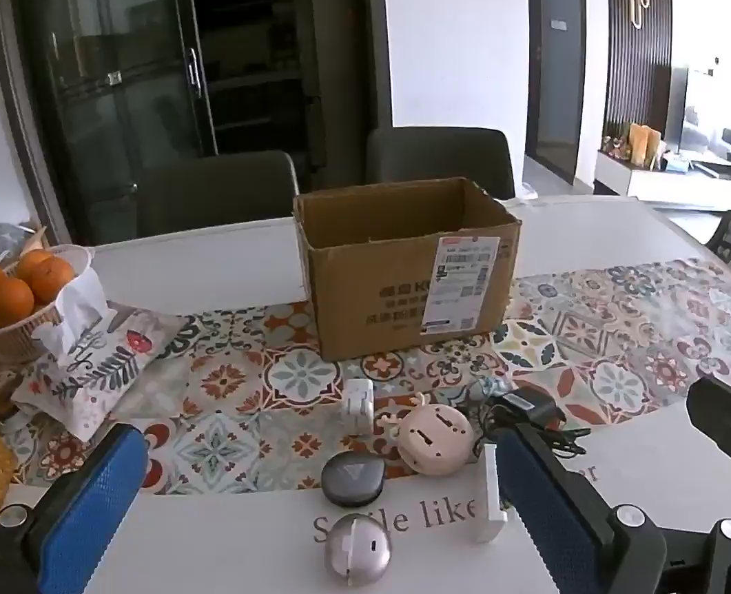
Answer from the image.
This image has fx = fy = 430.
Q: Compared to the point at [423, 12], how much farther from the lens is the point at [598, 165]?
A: 125.3 centimetres
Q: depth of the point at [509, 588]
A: 27.1 centimetres
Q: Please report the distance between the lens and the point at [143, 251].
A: 74.7 centimetres
